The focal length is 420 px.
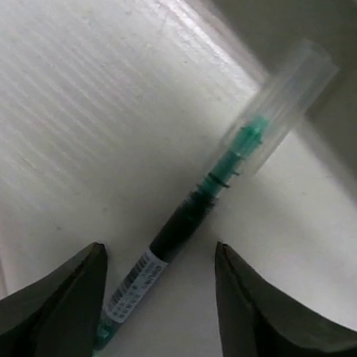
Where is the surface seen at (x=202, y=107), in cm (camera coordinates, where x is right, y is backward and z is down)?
(0.8, -13.7, -2.3)

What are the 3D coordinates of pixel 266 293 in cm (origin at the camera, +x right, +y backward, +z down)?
(2.1, -9.8, 2.7)

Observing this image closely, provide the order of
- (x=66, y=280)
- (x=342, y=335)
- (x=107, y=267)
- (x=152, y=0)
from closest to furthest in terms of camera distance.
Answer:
1. (x=342, y=335)
2. (x=66, y=280)
3. (x=152, y=0)
4. (x=107, y=267)

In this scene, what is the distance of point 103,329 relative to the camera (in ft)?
0.49

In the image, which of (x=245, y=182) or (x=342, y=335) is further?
(x=245, y=182)

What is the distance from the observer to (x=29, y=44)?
0.441 feet

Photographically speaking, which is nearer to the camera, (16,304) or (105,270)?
(16,304)

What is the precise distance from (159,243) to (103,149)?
1.46 inches

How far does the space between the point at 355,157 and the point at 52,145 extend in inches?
4.01

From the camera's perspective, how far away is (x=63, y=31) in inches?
5.25

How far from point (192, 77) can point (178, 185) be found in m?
0.04

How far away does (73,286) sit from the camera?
10.2 centimetres

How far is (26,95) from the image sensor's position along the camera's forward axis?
138 millimetres

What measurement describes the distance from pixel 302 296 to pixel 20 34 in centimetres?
13.2

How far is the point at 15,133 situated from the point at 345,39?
111 millimetres

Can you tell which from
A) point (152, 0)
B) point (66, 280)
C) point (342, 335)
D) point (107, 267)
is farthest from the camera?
point (107, 267)

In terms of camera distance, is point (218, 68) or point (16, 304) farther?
point (218, 68)

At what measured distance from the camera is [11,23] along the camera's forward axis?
13.3cm

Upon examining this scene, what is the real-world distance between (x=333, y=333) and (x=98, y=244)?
3.62 inches

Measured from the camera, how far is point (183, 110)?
0.451 ft

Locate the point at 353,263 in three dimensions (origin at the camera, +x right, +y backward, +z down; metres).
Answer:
(0.063, -0.147, 0.031)

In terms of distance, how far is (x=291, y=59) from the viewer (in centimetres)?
13.3

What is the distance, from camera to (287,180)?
141mm
